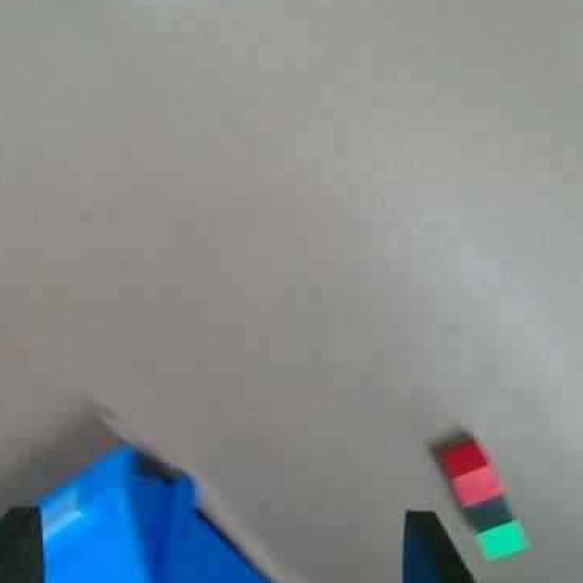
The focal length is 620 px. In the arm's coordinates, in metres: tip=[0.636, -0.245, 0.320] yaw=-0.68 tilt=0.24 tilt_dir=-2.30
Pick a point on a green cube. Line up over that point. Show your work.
Green cube: pixel (502, 541)
Going straight down, the gripper lands at: (253, 269)
Error right in the image ≈ 0.198 m
Error up in the image ≈ -0.224 m
Image right, in the arm's axes = (cos(yaw), sin(yaw)) = (cos(-0.68), sin(-0.68)) = (0.778, -0.629)
Image up, in the arm's axes = (-sin(yaw), cos(yaw)) = (0.629, 0.778)
Move = error right · image right + error up · image up = 0.198 · (0.778, -0.629) + (-0.224) · (0.629, 0.778) = (0.013, -0.299) m
New position = tip + move = (0.636, -0.245) + (0.013, -0.299) = (0.649, -0.544) m
Distance to move = √(0.013² + (-0.299)²) = 0.299 m
Already lined up (within 0.02 m)? 0.299 ≥ 0.02, so no
